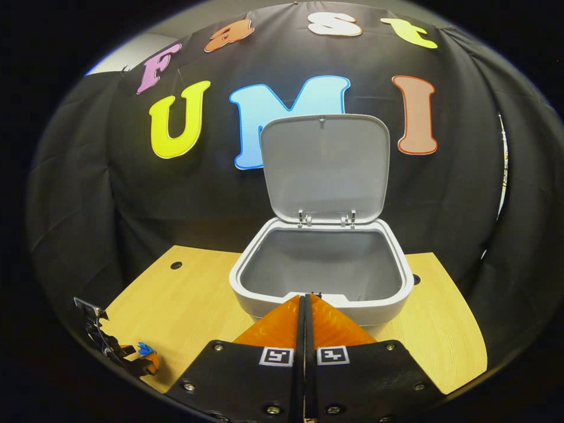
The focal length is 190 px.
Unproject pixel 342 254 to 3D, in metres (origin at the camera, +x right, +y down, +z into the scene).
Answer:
(0.113, 0.092, 0.330)

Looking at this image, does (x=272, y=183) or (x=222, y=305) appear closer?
(x=272, y=183)

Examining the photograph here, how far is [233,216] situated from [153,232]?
20.04 inches

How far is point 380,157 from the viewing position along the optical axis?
232mm

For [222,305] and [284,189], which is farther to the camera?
[222,305]

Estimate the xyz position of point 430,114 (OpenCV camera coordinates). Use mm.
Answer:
(436, -346, 355)

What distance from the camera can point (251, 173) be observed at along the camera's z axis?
0.550 m

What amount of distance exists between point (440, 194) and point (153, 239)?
4.059 feet

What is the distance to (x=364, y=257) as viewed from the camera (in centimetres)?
31.5

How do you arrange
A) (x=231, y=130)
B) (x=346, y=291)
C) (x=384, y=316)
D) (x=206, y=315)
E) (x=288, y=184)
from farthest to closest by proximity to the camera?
(x=231, y=130) → (x=206, y=315) → (x=346, y=291) → (x=288, y=184) → (x=384, y=316)

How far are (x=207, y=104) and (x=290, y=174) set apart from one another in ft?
1.518

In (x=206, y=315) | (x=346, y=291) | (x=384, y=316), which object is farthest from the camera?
(x=206, y=315)

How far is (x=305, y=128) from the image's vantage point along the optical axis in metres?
0.243

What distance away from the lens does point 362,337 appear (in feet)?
0.236

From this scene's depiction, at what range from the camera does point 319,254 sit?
13.55 inches

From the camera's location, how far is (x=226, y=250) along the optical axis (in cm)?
70.4

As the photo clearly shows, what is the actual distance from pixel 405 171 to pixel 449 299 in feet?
1.462

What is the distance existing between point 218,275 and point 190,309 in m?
0.174

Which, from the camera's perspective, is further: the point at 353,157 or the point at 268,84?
the point at 268,84

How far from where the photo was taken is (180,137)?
0.526 metres

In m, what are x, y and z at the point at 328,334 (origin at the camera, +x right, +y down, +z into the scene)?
(0.024, 0.078, 0.081)

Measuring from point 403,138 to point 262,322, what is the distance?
576mm

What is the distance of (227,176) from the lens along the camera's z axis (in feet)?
1.871
